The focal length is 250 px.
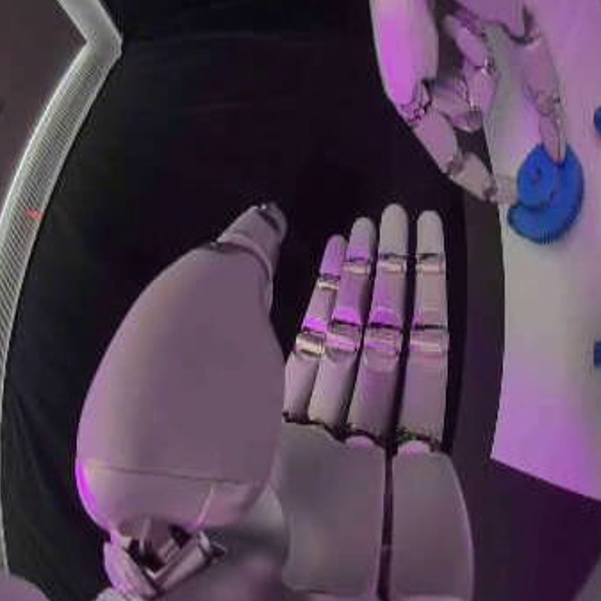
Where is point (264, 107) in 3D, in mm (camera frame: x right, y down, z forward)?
(-87, -434, 601)

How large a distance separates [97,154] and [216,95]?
516 millimetres

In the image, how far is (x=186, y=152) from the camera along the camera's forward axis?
0.597 metres

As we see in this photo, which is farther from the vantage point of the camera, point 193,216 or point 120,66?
point 120,66

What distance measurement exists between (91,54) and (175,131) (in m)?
0.826

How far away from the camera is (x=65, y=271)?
56.8 cm

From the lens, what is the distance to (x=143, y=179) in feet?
1.949

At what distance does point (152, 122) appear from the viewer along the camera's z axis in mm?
638

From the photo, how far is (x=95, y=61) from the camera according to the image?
0.680 meters

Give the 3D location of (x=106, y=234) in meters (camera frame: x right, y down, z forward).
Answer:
(-0.583, -0.156, 0.575)

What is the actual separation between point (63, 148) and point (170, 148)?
0.684 metres

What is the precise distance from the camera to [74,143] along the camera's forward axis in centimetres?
68.8

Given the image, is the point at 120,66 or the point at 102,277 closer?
the point at 102,277

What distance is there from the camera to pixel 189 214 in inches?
22.06

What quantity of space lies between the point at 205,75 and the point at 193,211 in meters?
0.447

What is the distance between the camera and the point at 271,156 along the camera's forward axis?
1.870ft

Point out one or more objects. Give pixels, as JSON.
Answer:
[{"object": "gear", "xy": [548, 189]}]
